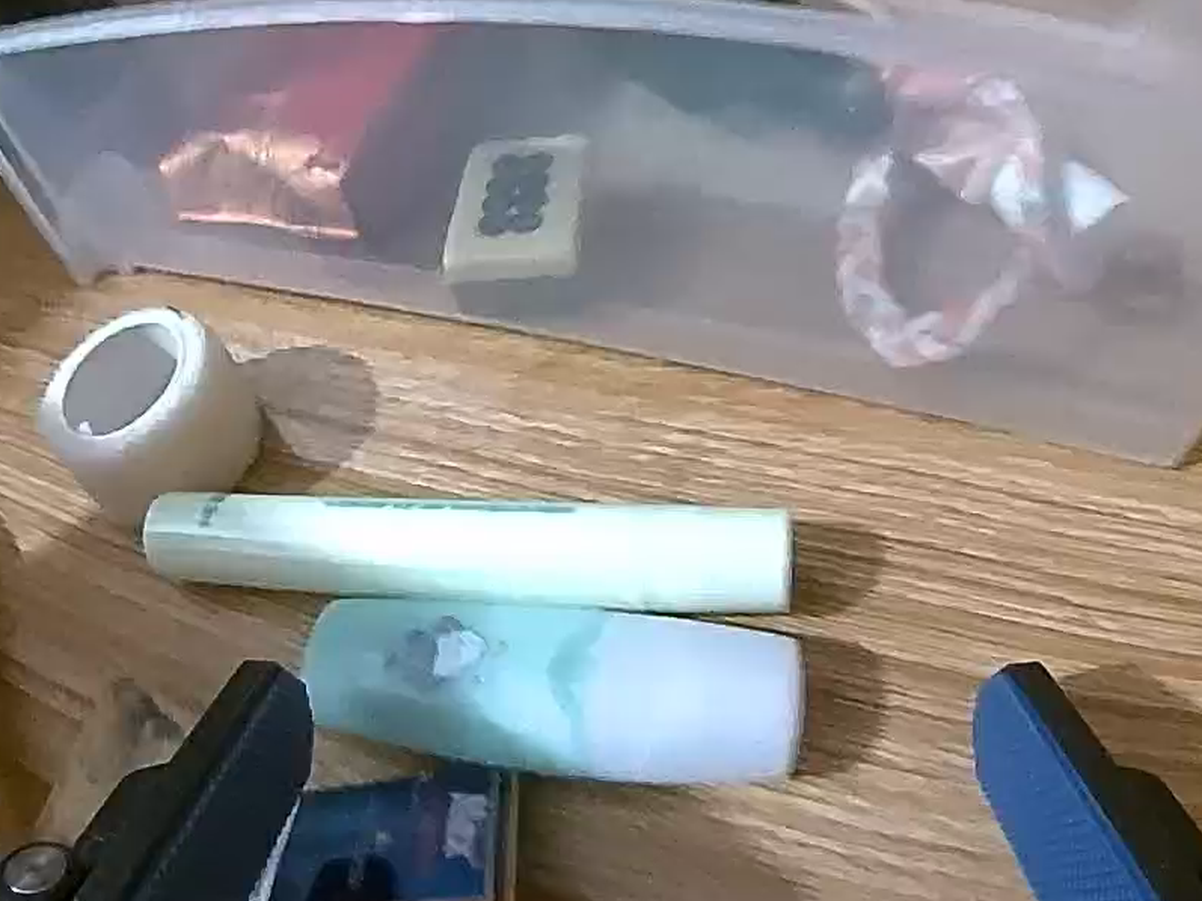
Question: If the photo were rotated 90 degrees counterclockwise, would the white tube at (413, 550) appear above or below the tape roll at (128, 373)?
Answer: above

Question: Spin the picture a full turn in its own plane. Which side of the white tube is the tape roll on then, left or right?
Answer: left

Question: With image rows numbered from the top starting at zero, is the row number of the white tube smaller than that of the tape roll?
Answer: no

